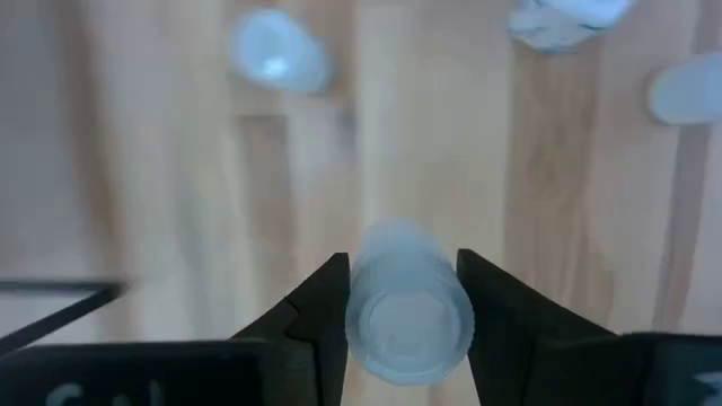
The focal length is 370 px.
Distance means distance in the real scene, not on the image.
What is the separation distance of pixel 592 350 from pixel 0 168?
0.376 m

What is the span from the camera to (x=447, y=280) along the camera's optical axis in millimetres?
89

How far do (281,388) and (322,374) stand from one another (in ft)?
0.075

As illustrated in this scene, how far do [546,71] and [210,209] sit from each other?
226 mm

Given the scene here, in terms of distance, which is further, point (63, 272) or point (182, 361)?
point (63, 272)

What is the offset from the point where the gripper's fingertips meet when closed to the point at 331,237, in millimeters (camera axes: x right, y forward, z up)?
(-32, 131, -1)

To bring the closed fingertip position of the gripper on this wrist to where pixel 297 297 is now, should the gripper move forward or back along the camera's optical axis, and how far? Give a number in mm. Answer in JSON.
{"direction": "back", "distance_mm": 34}

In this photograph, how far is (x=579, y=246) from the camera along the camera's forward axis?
21.8 cm

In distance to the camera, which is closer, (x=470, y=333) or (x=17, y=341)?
(x=470, y=333)

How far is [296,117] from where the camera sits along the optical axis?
0.229 meters

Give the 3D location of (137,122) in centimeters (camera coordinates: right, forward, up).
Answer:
(-15.4, 24.6, 5.8)

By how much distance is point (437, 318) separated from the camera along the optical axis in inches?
3.43

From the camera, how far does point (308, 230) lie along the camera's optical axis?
24.2cm

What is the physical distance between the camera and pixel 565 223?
8.53 inches

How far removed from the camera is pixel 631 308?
22.0 centimetres

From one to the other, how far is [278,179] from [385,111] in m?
0.082

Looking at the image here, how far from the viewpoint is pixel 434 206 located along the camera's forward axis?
227 millimetres

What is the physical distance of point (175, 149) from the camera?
0.805 feet

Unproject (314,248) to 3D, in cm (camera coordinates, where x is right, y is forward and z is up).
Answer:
(-3.3, 24.4, -2.8)

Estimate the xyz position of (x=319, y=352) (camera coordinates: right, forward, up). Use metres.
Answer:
(-0.008, 0.066, -0.026)

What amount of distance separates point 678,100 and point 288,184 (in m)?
0.228

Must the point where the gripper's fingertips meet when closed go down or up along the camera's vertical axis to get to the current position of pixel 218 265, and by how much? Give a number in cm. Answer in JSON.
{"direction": "down", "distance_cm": 2.2}

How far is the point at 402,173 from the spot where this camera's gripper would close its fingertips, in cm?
12.4

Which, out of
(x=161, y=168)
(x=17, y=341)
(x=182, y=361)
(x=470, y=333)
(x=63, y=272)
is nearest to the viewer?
(x=182, y=361)

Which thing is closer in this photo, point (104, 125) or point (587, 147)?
point (587, 147)

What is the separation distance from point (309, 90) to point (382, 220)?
0.297 feet

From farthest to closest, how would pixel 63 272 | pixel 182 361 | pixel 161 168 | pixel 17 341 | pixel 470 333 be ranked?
pixel 63 272 → pixel 161 168 → pixel 17 341 → pixel 470 333 → pixel 182 361
